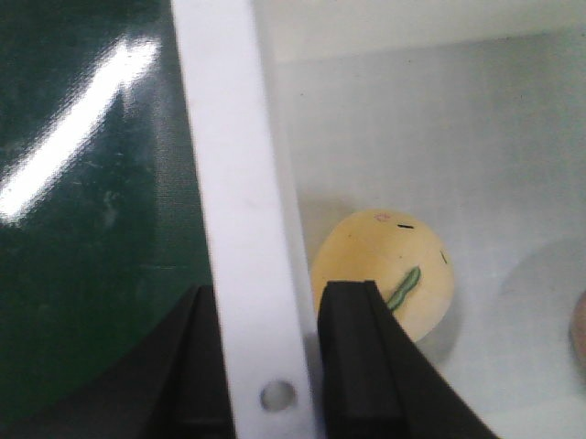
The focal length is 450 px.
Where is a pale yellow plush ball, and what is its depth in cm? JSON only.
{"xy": [385, 247], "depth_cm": 21.7}
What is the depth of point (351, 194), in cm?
29.6
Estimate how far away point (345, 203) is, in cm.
29.4
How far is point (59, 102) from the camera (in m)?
0.353
